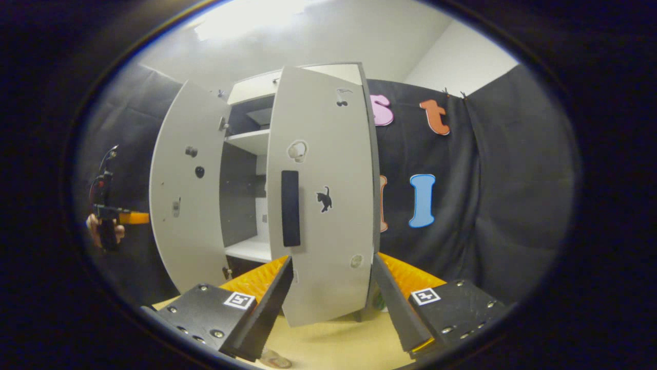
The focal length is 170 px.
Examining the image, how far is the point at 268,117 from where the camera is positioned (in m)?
0.620

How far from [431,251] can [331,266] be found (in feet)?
2.382

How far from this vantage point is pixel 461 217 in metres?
0.730

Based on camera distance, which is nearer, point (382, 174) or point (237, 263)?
point (237, 263)

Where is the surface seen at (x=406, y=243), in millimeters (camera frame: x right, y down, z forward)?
(408, 327, 760)

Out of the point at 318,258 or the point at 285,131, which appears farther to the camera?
the point at 318,258

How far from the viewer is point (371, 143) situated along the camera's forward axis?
0.414 metres

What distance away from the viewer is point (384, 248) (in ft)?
2.512

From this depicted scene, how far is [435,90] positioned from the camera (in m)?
0.764

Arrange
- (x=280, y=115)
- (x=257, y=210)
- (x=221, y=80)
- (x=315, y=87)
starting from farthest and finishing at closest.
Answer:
(x=257, y=210) → (x=221, y=80) → (x=315, y=87) → (x=280, y=115)

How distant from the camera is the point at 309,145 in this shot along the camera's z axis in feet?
1.083

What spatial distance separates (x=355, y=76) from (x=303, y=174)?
435mm

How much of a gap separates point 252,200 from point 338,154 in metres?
0.475

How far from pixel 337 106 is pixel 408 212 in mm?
660

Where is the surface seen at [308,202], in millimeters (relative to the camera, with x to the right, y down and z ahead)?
(-42, 32, 328)

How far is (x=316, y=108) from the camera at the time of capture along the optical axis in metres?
0.338

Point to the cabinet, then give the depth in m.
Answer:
(251, 249), 0.503 m

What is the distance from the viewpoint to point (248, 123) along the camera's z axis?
588 mm
